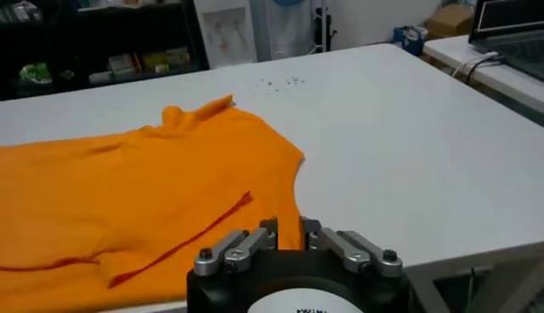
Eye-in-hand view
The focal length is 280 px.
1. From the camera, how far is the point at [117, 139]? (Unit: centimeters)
About 46 centimeters
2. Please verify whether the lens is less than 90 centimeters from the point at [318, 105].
Yes
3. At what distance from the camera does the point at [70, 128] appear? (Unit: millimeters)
About 532 millimeters
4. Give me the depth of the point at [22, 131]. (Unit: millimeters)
About 542 millimeters
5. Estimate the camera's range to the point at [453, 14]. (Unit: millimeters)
About 1846 millimeters
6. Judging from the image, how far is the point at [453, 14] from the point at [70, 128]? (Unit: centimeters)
About 225 centimeters
